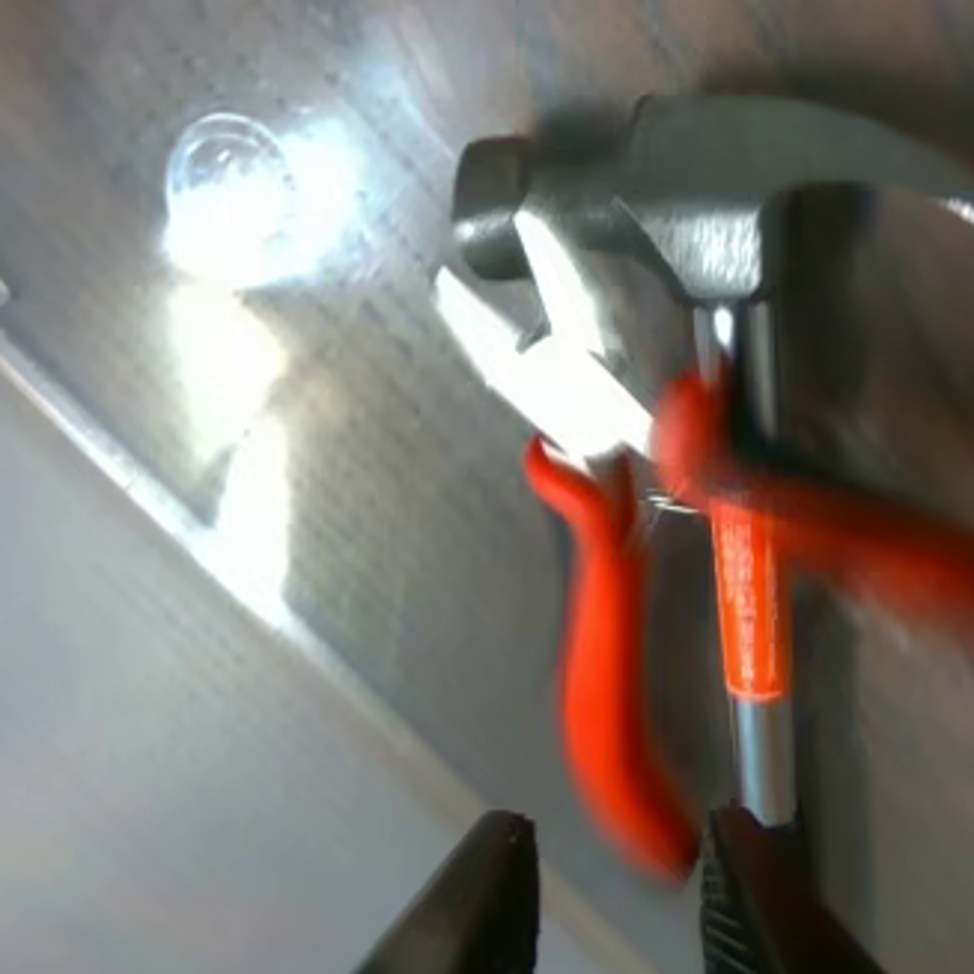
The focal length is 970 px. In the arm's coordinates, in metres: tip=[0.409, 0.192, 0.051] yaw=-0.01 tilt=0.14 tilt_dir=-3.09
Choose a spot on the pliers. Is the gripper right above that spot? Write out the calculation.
Pliers: at (898, 555)
Spot straight below the gripper: (657, 598)
Error right in the picture ≈ 0.034 m
Error up in the picture ≈ 0.010 m
Picture right, in the arm's axes = (cos(yaw), sin(yaw)) = (cos(-0.01), sin(-0.01)) = (1.000, -0.010)
Picture up, in the arm's axes = (-sin(yaw), cos(yaw)) = (0.010, 1.000)
Move = error right × picture right + error up × picture up = 0.034 × (1.000, -0.010) + 0.010 × (0.010, 1.000) = (0.034, 0.010) m
Goal = tip + move = (0.409, 0.192) + (0.034, 0.010) = (0.443, 0.202) m
Length of the move = √(0.034² + 0.010²) = 0.035 m
Lined up (within 0.02 m)? 0.035 ≥ 0.02, so no
